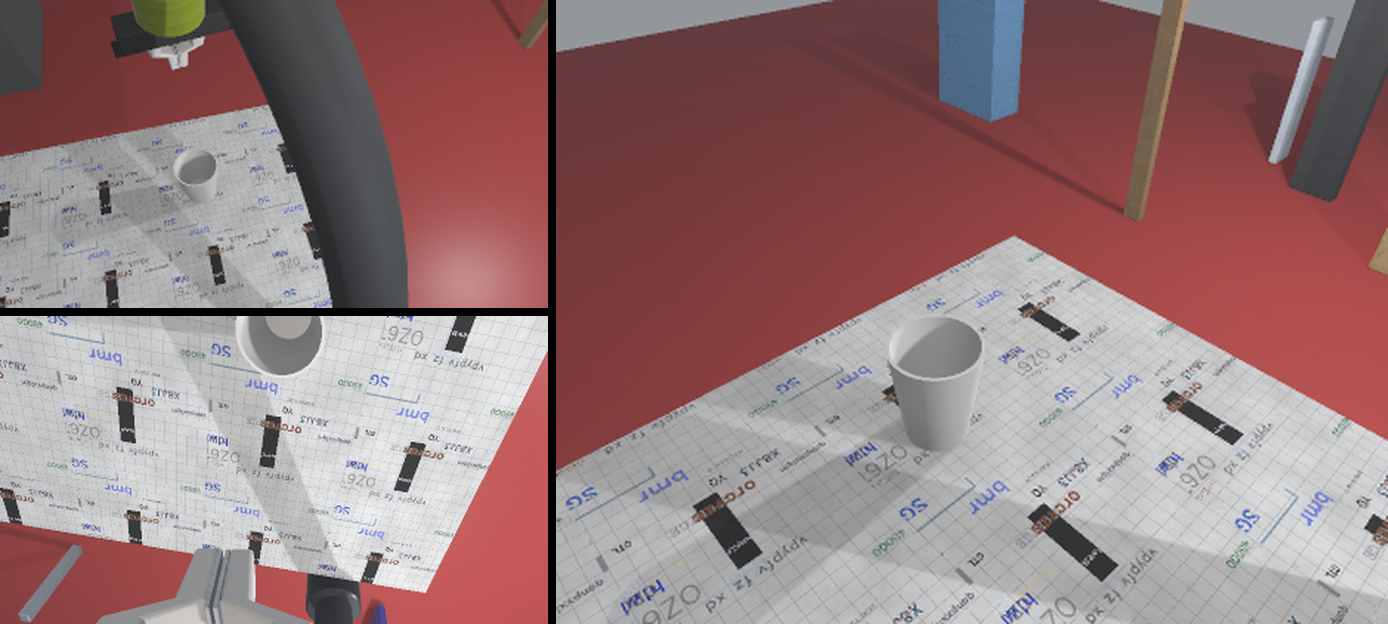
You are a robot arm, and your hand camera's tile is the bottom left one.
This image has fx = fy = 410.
Query: How far forward along the gripper's pointing direction does the cup sit relative to the gripper's fingertips?
Result: Around 36.6 cm
Query: Does the direction the gripper faces take it within 4 cm of the cup? Reply YES or NO.
Result: YES
